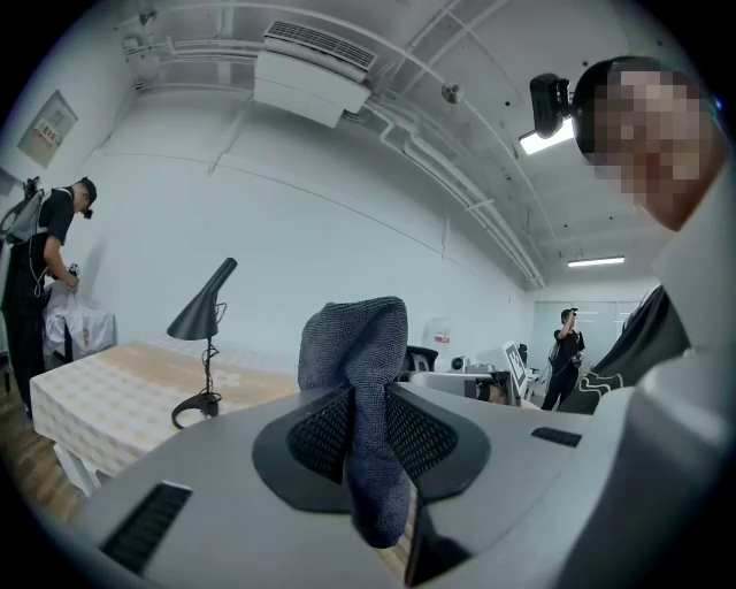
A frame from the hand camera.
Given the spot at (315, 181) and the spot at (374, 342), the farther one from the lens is the spot at (315, 181).
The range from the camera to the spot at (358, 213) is 1.59 m.
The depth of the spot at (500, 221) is 1.88 m.
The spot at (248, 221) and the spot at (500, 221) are 2.85 m apart.
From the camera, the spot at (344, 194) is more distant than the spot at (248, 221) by 0.38 m.
